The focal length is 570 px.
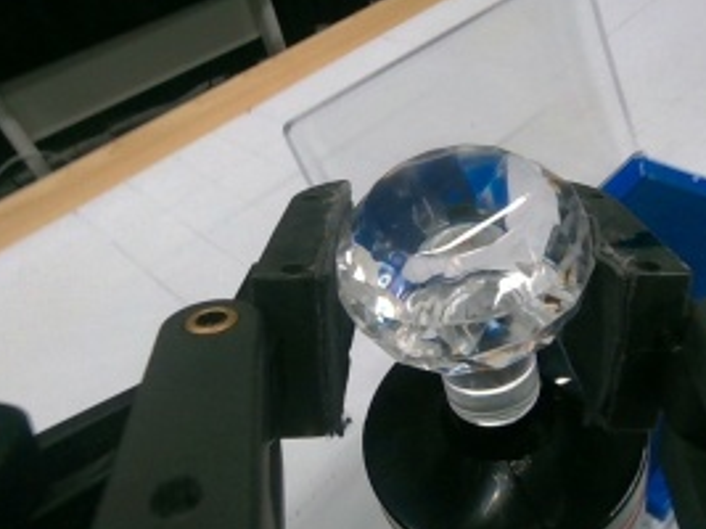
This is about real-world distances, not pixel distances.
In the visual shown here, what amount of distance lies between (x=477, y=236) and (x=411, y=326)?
0.017 m

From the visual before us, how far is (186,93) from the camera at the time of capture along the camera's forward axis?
169.8 centimetres

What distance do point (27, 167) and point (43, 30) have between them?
334 millimetres

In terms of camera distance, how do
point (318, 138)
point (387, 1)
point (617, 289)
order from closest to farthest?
point (617, 289) < point (318, 138) < point (387, 1)

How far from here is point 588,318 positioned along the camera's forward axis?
0.302ft

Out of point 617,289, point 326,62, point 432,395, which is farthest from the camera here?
point 326,62

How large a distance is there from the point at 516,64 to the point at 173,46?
1612 millimetres

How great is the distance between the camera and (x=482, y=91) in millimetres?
199

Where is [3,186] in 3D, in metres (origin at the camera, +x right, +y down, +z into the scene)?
(-0.866, -0.195, 1.528)

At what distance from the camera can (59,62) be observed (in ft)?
4.844

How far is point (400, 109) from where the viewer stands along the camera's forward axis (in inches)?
7.11

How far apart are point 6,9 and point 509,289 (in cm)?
161.9

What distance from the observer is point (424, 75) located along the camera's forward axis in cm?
18.2

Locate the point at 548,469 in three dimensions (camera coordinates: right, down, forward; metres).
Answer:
(0.034, 0.036, 0.096)

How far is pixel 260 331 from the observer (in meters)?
0.077

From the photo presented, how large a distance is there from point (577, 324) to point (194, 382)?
0.064 meters

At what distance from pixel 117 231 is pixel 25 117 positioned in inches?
54.47

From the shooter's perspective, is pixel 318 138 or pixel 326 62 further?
pixel 326 62

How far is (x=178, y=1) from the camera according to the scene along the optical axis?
1591 mm

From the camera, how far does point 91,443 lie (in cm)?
7.5

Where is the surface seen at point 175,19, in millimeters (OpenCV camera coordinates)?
(-472, -659, 1599)

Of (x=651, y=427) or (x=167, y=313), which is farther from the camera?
(x=167, y=313)

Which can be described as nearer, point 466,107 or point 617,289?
point 617,289
